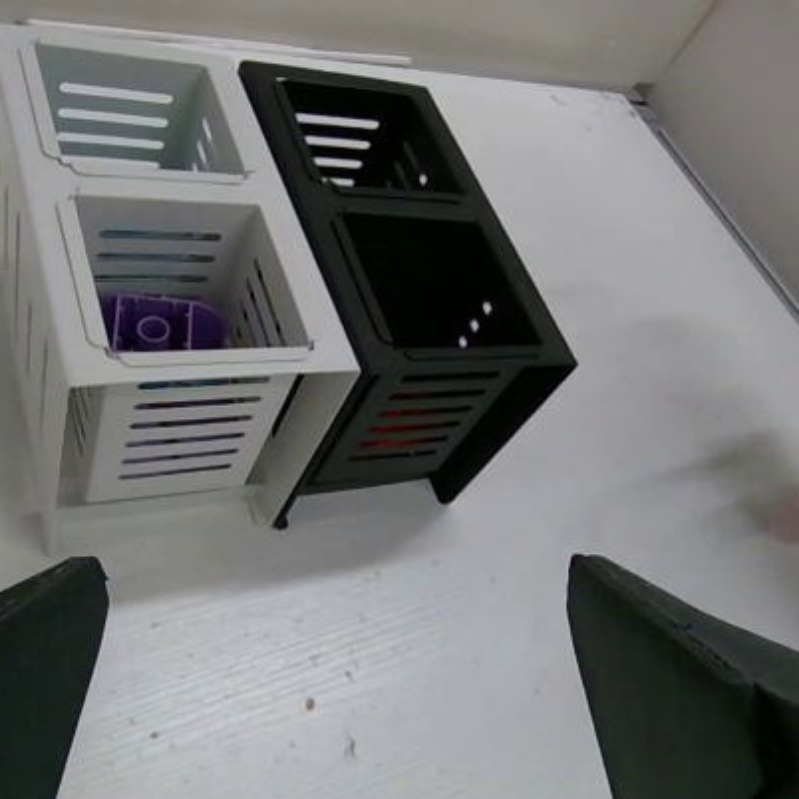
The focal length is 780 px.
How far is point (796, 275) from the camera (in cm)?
77.5
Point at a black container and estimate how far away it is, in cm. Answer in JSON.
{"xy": [362, 169], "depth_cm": 43.8}
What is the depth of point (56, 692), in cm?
12.9
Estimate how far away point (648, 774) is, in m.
0.11
